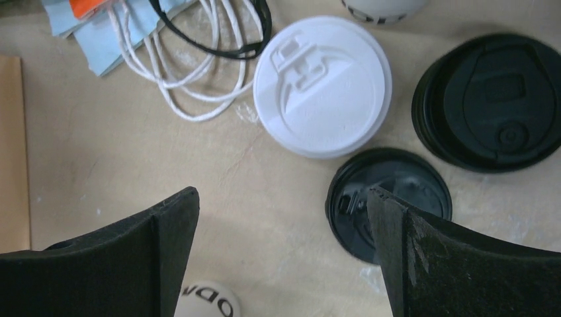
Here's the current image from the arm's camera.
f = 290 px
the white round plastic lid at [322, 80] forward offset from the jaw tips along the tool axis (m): 0.070
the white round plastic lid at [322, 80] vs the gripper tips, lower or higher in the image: higher
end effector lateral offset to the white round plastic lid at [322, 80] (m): right 0.024
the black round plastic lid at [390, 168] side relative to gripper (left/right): right
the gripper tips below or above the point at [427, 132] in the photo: below
